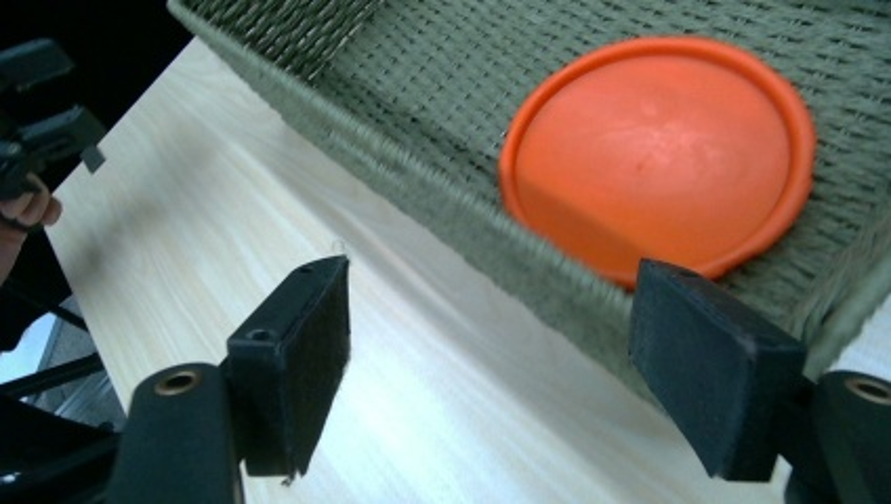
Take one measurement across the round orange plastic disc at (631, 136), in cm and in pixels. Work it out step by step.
Actual size: about 14.4 cm
Opposite edges: (548, 82), (782, 234)
Size in the image = sqrt((782 - 548)^2 + (234 - 82)^2) = 279 px
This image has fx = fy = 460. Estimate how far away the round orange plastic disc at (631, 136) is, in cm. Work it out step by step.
Distance from the camera = focal length * actual size / size in the image = 460 * 14.4 / 279 = 23.7 cm
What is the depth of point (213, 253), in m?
0.373
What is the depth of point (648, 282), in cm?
9.3
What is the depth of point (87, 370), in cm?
139.8
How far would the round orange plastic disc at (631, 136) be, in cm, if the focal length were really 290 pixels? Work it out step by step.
Distance from the camera = focal length * actual size / size in the image = 290 * 14.4 / 279 = 15.0 cm
